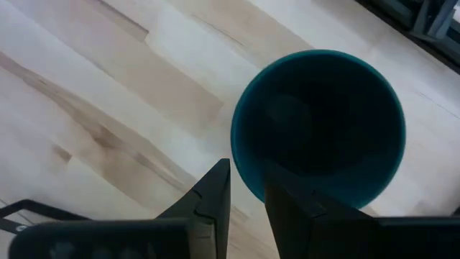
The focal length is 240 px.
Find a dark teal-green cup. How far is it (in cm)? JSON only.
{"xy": [318, 121], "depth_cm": 20.2}
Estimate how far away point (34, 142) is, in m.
0.236
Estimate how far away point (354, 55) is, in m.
0.208
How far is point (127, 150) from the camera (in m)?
0.230
